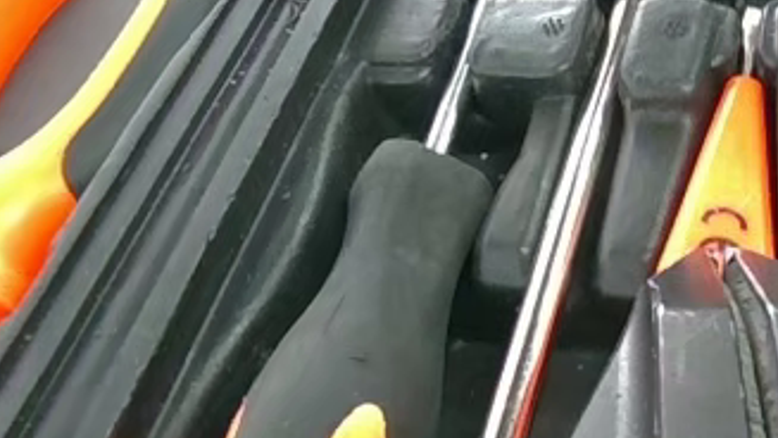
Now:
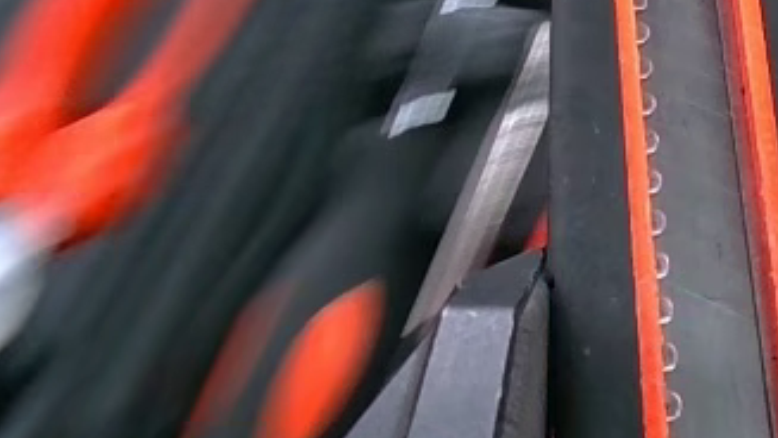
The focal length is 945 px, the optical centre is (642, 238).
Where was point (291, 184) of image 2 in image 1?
[282, 243]
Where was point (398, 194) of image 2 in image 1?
[441, 244]
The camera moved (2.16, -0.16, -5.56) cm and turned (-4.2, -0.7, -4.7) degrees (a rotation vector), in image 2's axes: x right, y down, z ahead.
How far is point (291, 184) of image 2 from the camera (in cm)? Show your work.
Match in image 1: (282, 243)
Lens distortion: small
Corrected for the turn = (282, 243) rotated by (4.2, 0.7, 4.7) degrees = (298, 145)
Disparity in y = 145 - 184 = -39 px
Pixels from centre = 145 - 238 = -93 px
Depth = (focal length * move down - pixels from centre * move ahead) / disparity = (945 * (-0.16) - (-93) * (-5.56)) / (-39) = (-151.2 - 517.08) / (-39) = -668.28 / (-39) = 17.1 cm
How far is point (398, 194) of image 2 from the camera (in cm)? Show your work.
Match in image 1: (441, 244)
Lens distortion: small
Corrected for the turn = (441, 244) rotated by (4.2, 0.7, 4.7) degrees = (455, 159)
Disparity in x = 455 - 398 = 57 px
Pixels from centre = 455 - 642 = -187 px
Depth = (focal length * move right - pixels from centre * move ahead) / disparity = (945 * 2.16 - (-187) * (-5.56)) / 57 = (2041.2 - 1039.72) / 57 = 1001.48 / 57 = 17.6 cm
